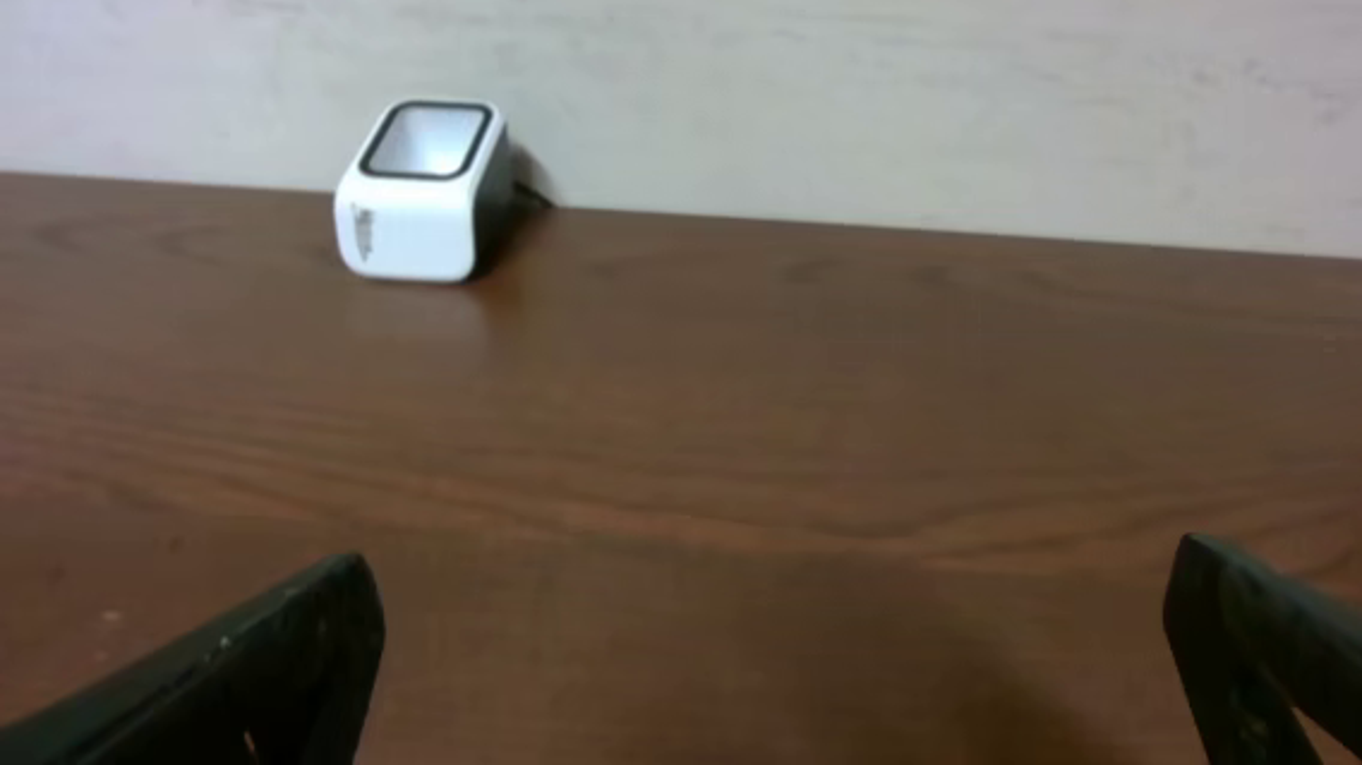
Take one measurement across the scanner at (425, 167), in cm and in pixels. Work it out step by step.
Physical size ≈ 11.8 cm
Edges: (425, 101), (425, 279)
Apparent size = 279 - 101 = 178 px
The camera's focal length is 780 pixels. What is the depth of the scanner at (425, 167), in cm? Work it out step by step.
Depth = focal length · physical size / apparent size = 780 · 11.8 / 178 = 51.7 cm
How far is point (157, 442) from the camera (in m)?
0.369
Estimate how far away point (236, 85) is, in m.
0.588
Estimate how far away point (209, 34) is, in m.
0.567
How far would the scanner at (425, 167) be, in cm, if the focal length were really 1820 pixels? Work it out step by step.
Depth = focal length · physical size / apparent size = 1820 · 11.8 / 178 = 120.7 cm
